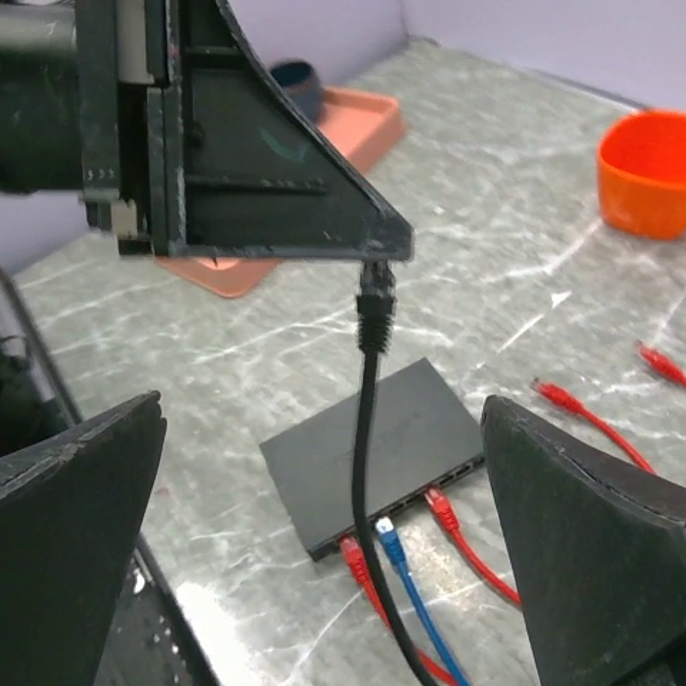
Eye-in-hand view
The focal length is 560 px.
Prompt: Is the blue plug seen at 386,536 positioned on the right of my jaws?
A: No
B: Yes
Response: B: Yes

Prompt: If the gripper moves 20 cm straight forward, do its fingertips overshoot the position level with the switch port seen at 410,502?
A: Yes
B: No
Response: A: Yes

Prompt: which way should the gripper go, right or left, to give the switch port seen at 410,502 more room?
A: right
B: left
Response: B: left

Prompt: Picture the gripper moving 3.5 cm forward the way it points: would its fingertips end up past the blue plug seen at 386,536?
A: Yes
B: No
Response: B: No

